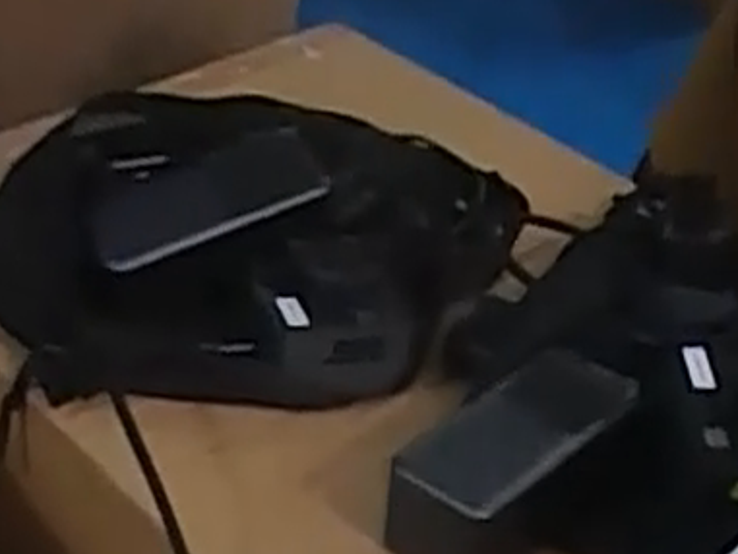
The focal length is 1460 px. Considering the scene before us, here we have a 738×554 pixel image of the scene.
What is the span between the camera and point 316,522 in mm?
656

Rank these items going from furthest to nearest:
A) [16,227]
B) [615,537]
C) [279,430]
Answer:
1. [16,227]
2. [279,430]
3. [615,537]

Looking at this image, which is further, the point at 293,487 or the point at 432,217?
the point at 432,217

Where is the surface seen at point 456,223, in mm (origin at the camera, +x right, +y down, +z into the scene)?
(50, -31, 841)

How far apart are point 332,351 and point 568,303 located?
14.1cm

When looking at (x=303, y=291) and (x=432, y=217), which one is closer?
(x=303, y=291)

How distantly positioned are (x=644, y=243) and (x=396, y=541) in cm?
23.8

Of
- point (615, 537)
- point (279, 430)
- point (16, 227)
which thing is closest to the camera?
point (615, 537)

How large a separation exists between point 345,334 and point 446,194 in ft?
0.541

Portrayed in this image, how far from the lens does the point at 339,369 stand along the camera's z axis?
73.3 centimetres

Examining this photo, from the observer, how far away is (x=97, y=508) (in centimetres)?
71.8

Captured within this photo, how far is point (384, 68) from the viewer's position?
1.024 metres

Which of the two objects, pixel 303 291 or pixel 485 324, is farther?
pixel 485 324

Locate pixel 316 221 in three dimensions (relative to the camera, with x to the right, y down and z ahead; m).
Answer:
(-0.029, -0.031, 0.810)

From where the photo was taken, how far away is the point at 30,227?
0.793m

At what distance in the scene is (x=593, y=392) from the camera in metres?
0.666

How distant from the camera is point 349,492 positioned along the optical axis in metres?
0.663

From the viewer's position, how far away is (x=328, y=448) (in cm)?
69.5

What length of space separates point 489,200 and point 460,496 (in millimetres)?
271

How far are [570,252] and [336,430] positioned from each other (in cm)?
17.6

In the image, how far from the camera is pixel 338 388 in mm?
736

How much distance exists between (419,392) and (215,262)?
126 mm

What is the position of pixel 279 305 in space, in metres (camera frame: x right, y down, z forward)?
(-0.045, 0.014, 0.733)
